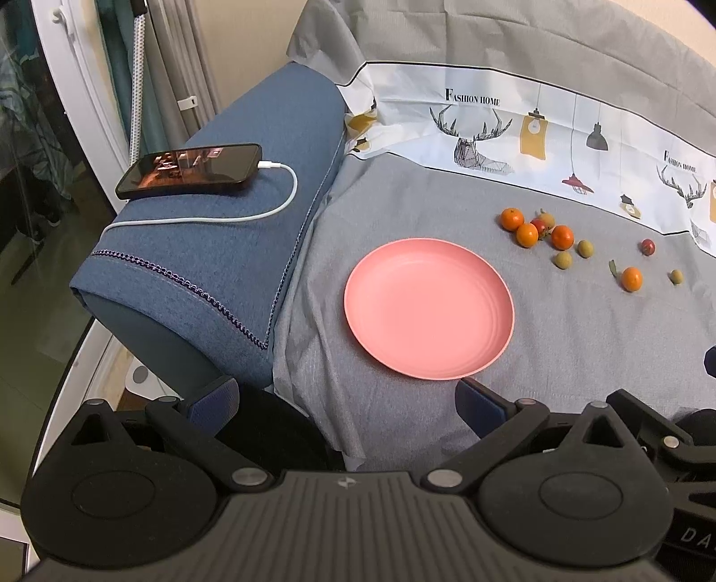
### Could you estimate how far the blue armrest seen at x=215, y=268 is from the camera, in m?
That's 0.269 metres.

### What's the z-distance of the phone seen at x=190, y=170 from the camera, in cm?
Looks like 30.4 centimetres.

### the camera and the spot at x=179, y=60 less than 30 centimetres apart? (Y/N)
N

